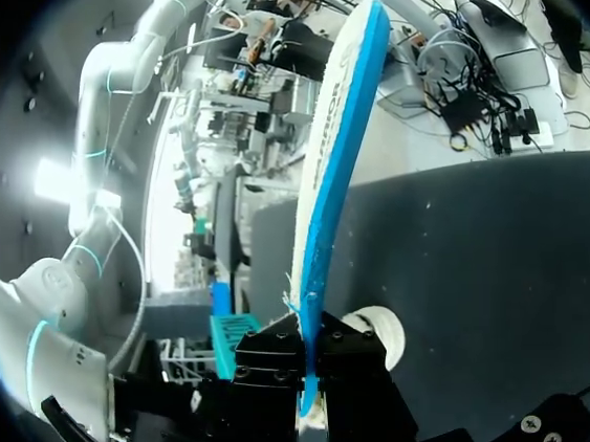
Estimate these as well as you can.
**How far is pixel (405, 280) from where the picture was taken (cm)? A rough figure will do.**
21 centimetres

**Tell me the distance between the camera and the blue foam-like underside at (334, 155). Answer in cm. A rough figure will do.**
6 centimetres

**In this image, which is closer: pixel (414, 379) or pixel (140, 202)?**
pixel (414, 379)

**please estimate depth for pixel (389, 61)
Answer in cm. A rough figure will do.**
74 centimetres

